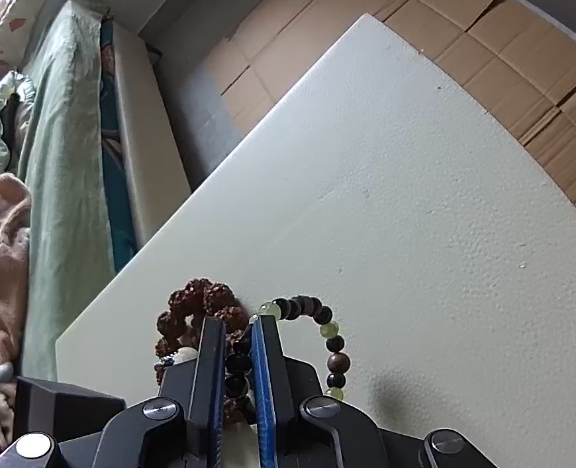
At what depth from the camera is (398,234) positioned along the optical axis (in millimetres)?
183

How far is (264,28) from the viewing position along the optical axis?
1.069 meters

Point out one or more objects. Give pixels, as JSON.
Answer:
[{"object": "brown bracelet", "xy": [200, 292]}]

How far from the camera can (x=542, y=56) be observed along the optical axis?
0.548m

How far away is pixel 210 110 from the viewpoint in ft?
3.681

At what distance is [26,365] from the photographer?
42.7cm

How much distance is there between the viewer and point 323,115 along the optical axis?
0.231m

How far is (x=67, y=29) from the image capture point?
0.960 m

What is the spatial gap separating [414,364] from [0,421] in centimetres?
48.3

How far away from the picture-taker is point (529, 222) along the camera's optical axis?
0.468 ft

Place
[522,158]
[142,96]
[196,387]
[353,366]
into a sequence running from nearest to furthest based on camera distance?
[196,387]
[522,158]
[353,366]
[142,96]

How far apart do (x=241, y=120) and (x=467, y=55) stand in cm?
58.5

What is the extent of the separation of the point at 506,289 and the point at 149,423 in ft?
0.443

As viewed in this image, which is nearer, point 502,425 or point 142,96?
point 502,425

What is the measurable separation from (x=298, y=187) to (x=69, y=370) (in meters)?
0.301

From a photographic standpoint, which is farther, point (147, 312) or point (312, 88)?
point (147, 312)

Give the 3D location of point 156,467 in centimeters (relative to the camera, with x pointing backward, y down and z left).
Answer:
(-6.8, 4.6, 2.4)

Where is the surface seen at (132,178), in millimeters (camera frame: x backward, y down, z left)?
(-742, -108, 297)
